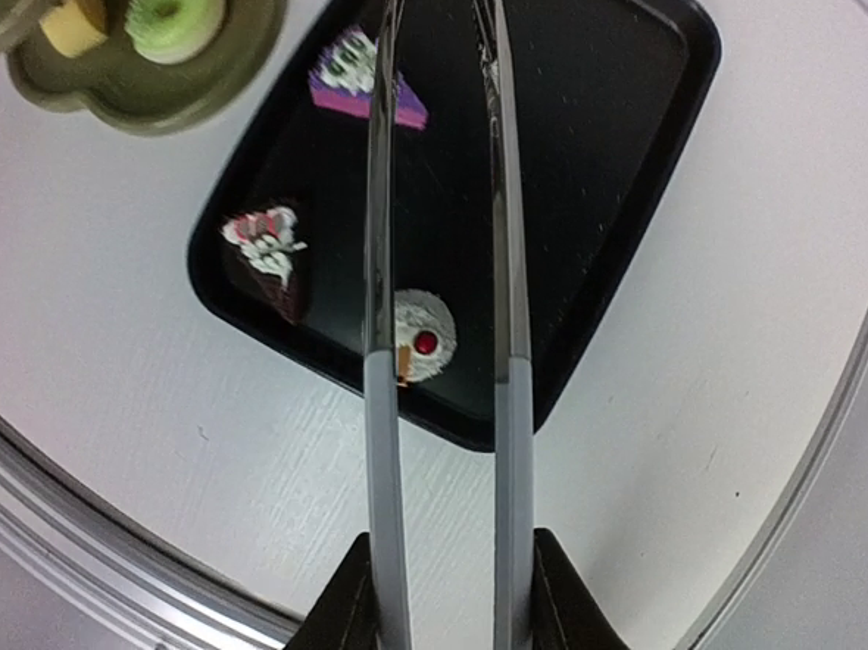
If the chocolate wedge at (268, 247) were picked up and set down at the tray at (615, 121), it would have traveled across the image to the right.
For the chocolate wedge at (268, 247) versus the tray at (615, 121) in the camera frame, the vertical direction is down.
